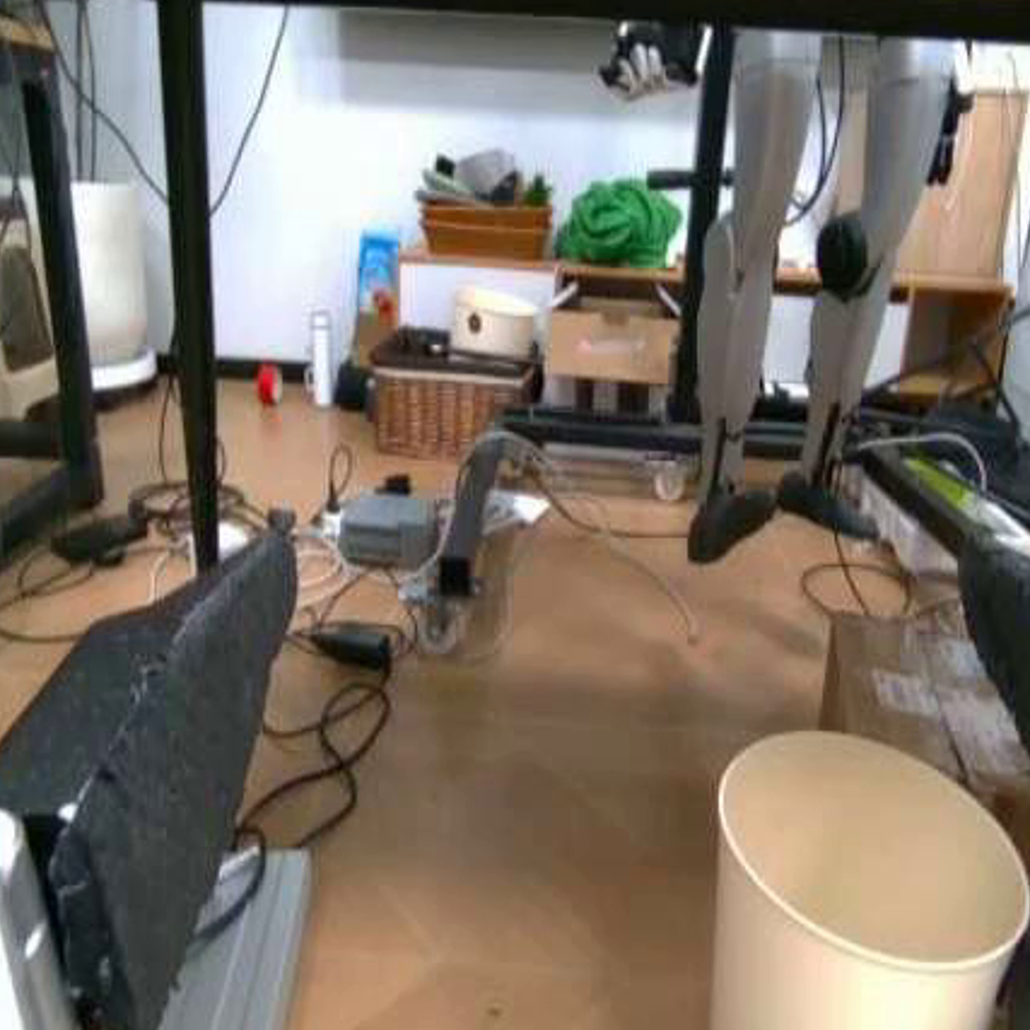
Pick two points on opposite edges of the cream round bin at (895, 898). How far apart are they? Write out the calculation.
Physical span ≈ 22.5 cm
Endpoints: (717, 898), (1028, 898)
Span in the image = 1028 - 717 = 311 px
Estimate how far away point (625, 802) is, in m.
1.065
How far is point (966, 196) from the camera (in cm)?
226.0
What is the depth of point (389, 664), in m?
1.296
